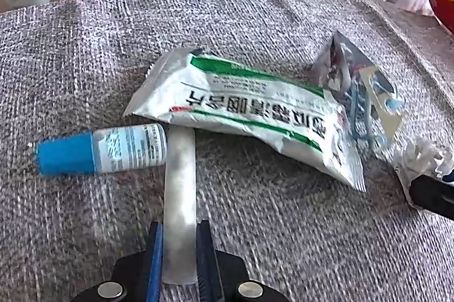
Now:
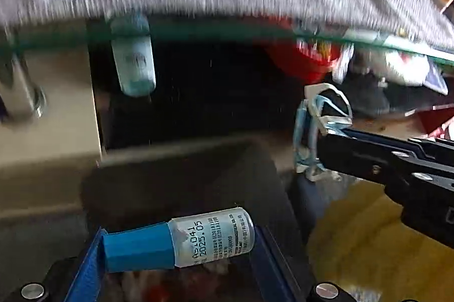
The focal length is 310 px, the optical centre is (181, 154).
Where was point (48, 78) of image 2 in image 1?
out of view
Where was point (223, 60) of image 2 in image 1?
out of view
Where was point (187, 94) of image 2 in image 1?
out of view
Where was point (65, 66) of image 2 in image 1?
out of view
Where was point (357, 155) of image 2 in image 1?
moved
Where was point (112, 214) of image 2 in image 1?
out of view
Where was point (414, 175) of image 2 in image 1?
on the gripper
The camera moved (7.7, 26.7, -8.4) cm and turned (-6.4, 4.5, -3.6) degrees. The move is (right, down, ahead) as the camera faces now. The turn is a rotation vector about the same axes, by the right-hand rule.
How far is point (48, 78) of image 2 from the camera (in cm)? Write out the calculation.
Match in image 1: out of view, so can't triangulate
Estimated depth ≈ 30.3 cm
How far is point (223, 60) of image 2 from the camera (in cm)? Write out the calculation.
Match in image 1: out of view, so can't triangulate
Estimated depth ≈ 37.7 cm
